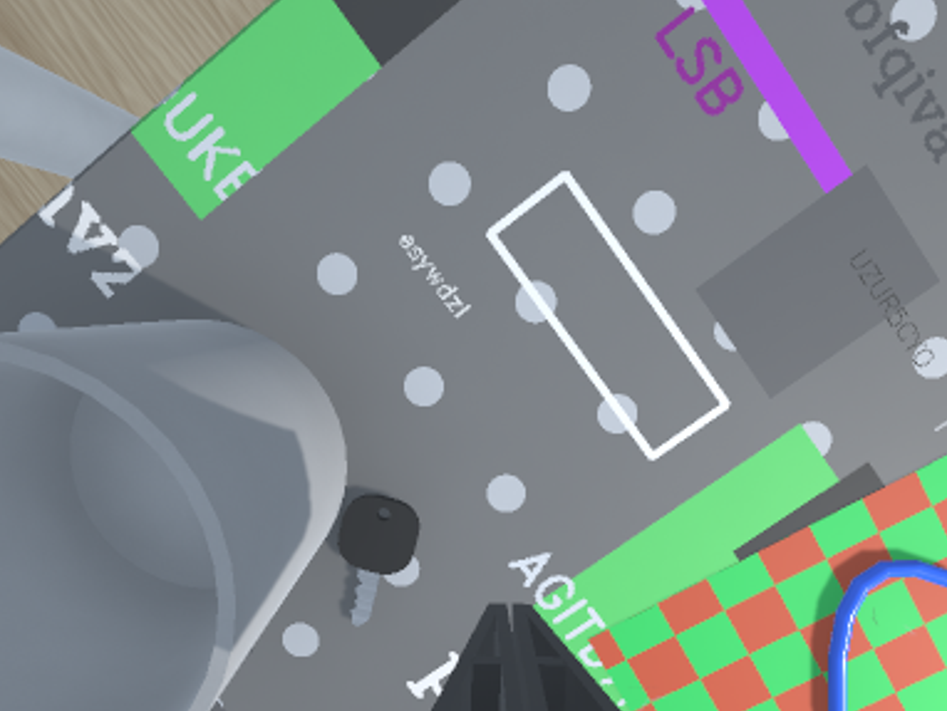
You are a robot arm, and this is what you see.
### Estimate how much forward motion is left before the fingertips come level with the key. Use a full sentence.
Measured along the approach axis, the fingertips are short of the key by 0.069 m.

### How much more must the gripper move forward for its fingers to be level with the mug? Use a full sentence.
For the fingertips to be even with the mug, the arm must advance 0.044 m.

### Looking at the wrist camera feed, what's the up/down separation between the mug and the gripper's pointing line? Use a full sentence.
The tool-frame vertical offset from the gripper line to the mug comes out to 0.004 m up.

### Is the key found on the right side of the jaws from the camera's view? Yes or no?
no

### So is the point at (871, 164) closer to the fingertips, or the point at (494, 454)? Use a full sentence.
Between the point at (494, 454) and the point at (871, 164), the end-of-arm tool is nearest to the point at (494, 454).

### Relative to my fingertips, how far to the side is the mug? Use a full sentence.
In the left-right direction, the mug is displaced from the claw by 0.124 m to the left.

